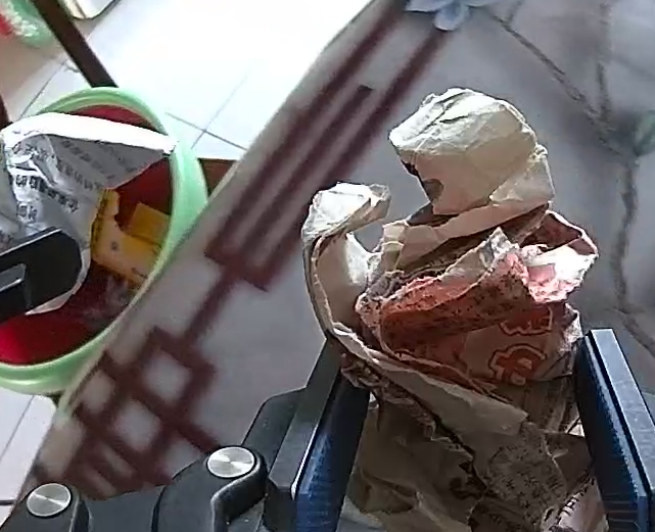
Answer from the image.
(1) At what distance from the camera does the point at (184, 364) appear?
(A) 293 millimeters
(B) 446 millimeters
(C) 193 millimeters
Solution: A
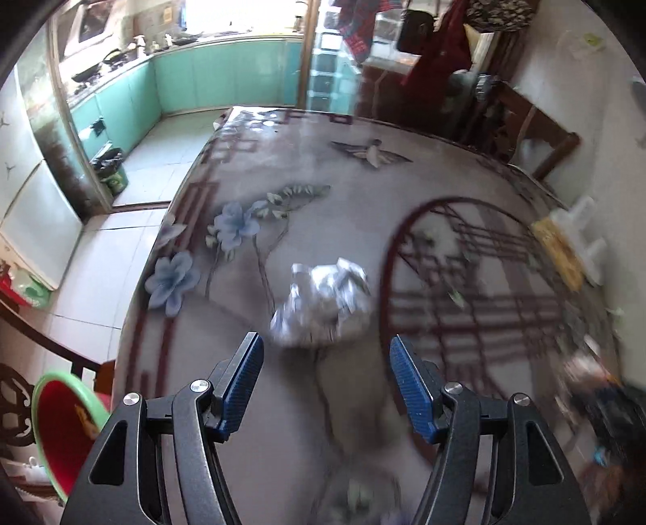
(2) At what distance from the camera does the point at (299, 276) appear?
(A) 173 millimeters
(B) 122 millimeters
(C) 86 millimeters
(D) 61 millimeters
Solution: A
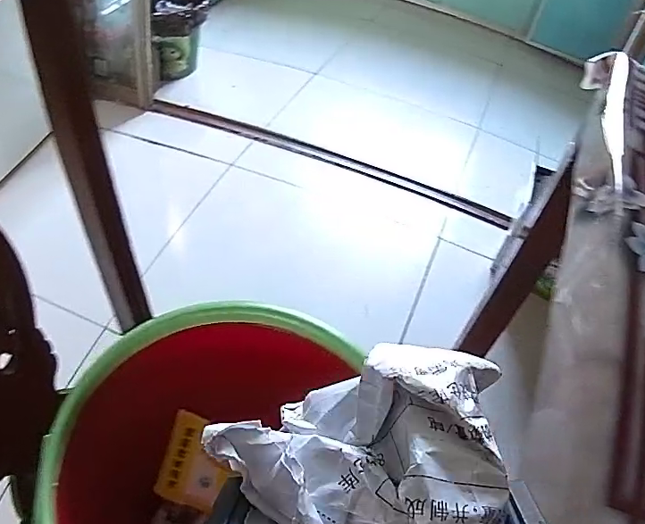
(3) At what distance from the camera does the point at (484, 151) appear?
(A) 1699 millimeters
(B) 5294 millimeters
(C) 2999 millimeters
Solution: A
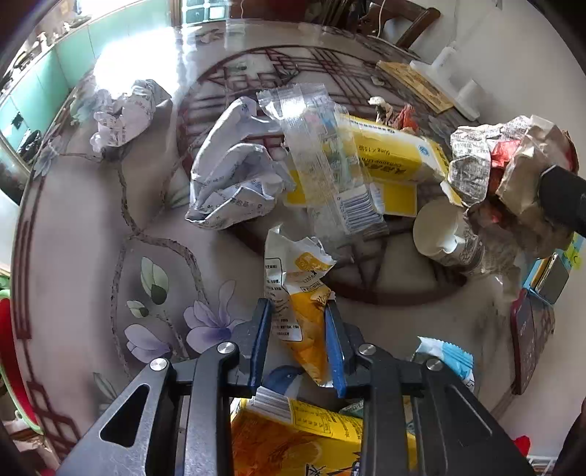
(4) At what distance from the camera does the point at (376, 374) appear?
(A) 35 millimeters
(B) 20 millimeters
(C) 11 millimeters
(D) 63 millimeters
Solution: D
